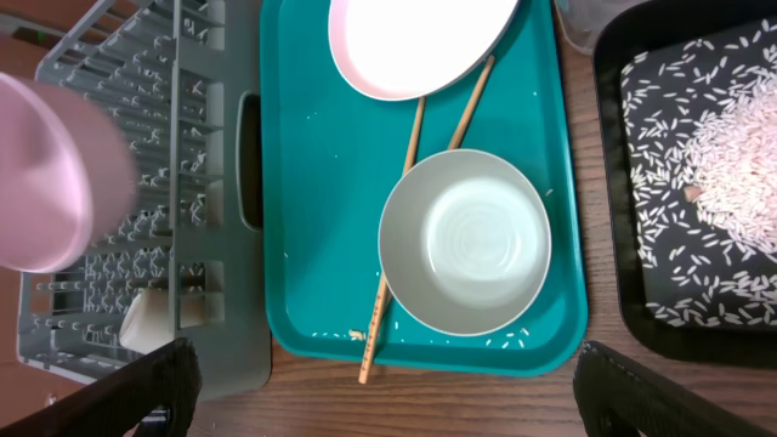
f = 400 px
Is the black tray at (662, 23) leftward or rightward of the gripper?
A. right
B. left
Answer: A
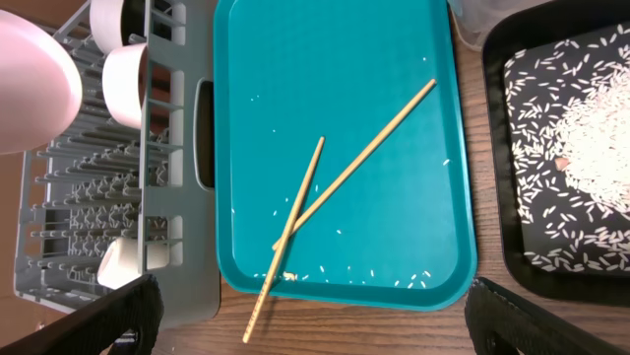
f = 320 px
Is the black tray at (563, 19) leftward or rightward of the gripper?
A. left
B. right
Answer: B
